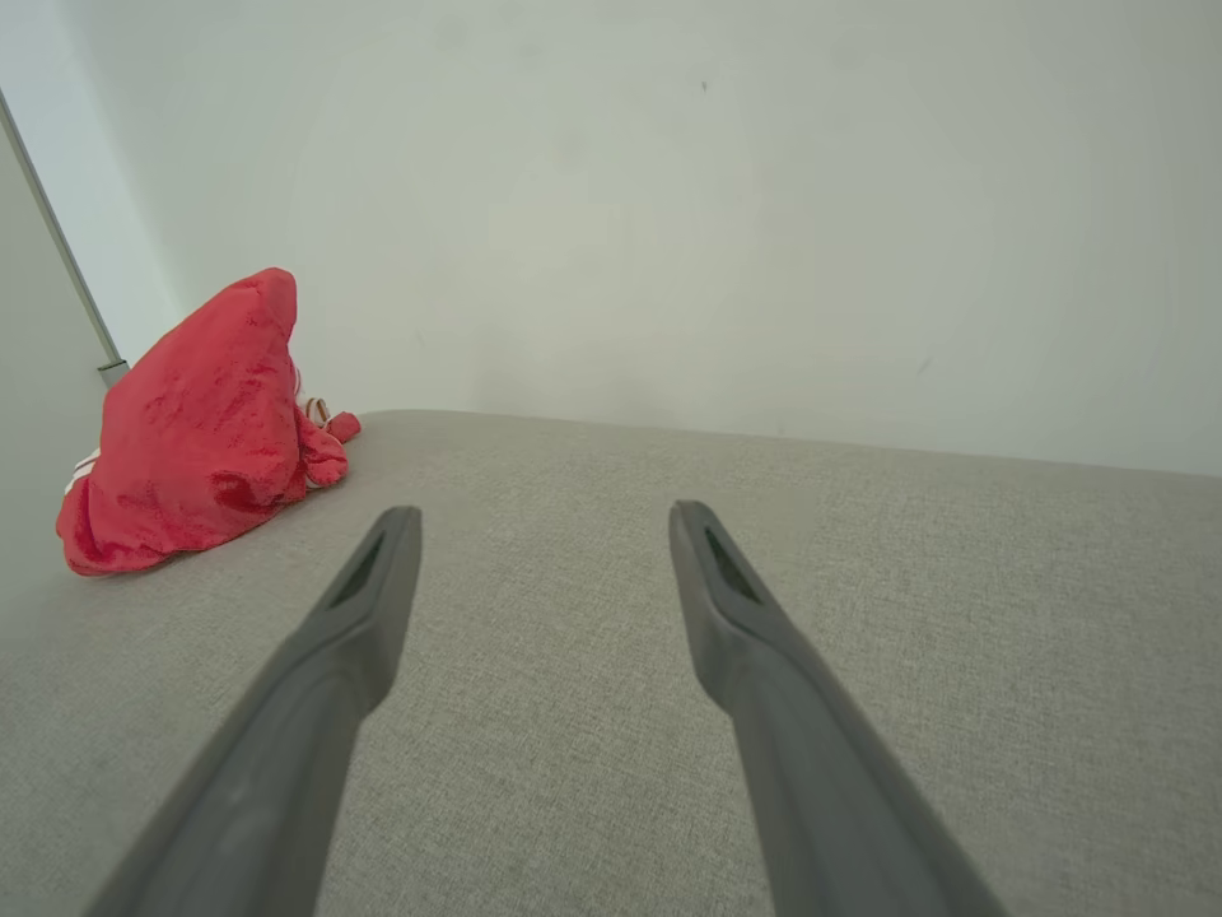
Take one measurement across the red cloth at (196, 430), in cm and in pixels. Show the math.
Physical span: about 18.6 cm
Edge pixels: (63, 501), (297, 377)
Span in pixels = sqrt((297 - 63)^2 + (501 - 377)^2) = 265 px
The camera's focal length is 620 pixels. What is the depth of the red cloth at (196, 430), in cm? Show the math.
Depth = focal length * physical span / span in pixels = 620 * 18.6 / 265 = 43.5 cm
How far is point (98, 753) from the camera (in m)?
0.289
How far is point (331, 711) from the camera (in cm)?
7.5
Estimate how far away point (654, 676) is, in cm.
25.2
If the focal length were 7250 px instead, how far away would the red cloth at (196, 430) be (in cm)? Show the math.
Depth = focal length * physical span / span in pixels = 7250 * 18.6 / 265 = 508.9 cm
